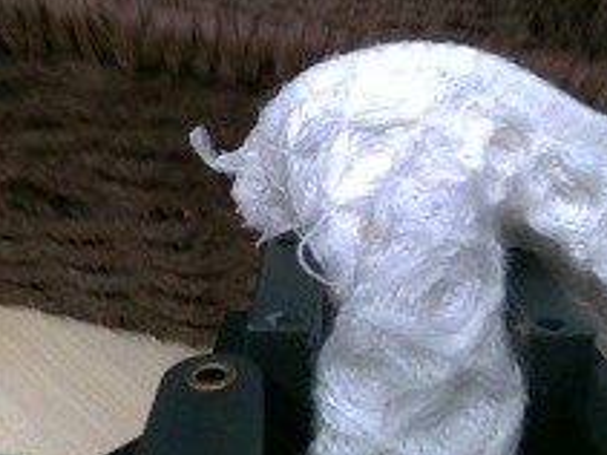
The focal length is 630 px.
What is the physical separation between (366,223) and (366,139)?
1.0cm

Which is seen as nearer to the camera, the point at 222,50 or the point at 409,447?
the point at 409,447

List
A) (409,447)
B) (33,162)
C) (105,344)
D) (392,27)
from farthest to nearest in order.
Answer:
1. (392,27)
2. (105,344)
3. (33,162)
4. (409,447)

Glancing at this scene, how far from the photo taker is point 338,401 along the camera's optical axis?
70mm

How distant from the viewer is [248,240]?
5.51 inches

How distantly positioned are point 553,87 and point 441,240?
24mm

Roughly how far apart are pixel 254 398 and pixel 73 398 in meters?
0.14

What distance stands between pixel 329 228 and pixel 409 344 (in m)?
0.02

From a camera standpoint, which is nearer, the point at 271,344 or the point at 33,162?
the point at 271,344

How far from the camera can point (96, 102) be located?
0.11 m

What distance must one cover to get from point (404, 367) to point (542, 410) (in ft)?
0.06

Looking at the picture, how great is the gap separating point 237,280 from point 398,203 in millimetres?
89

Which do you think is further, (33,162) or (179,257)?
(179,257)

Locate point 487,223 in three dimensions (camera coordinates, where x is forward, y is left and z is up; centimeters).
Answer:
(8.0, -2.4, 0.1)

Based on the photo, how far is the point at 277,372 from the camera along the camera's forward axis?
7.4cm

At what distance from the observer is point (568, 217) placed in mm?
79

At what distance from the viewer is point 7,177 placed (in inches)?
5.33

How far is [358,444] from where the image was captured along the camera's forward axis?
6.9cm

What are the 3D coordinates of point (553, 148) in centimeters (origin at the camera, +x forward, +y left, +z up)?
(7.7, -3.1, 1.0)

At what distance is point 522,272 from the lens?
3.29 inches

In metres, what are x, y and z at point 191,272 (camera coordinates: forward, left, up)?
(0.159, 0.028, -0.011)

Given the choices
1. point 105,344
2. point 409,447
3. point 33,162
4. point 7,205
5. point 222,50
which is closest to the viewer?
point 409,447

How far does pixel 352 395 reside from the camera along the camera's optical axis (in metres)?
0.07
